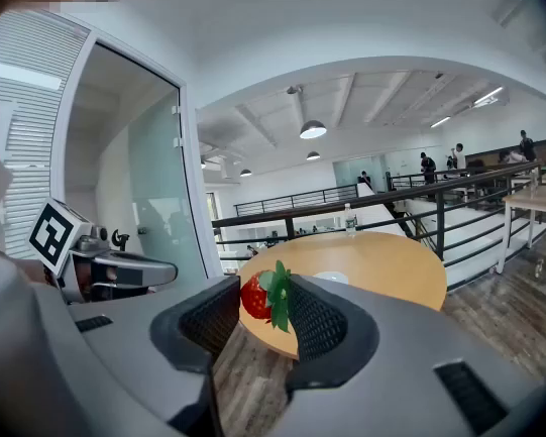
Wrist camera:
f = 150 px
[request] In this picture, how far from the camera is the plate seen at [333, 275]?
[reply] 62.4 centimeters.
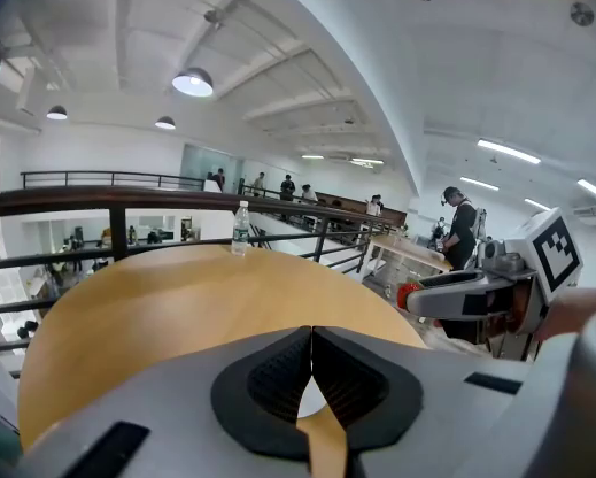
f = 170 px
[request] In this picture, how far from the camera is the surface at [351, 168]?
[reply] 583.4 centimeters.
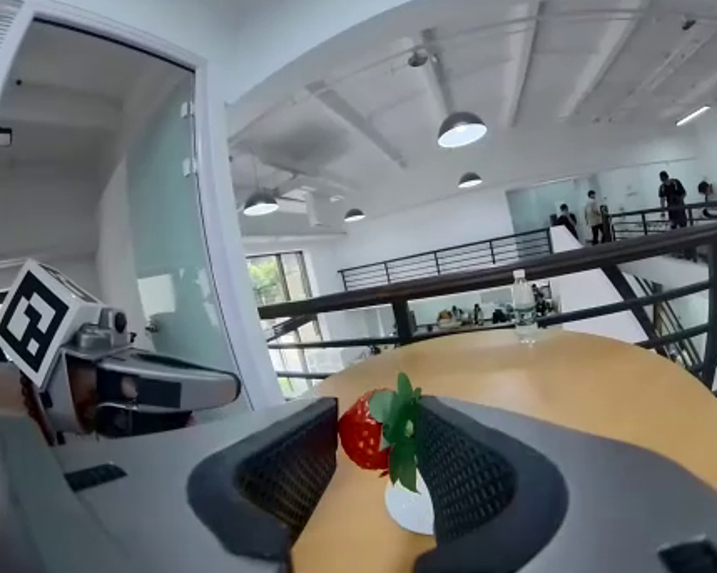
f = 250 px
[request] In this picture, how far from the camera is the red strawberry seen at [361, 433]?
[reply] 10.2 centimeters.
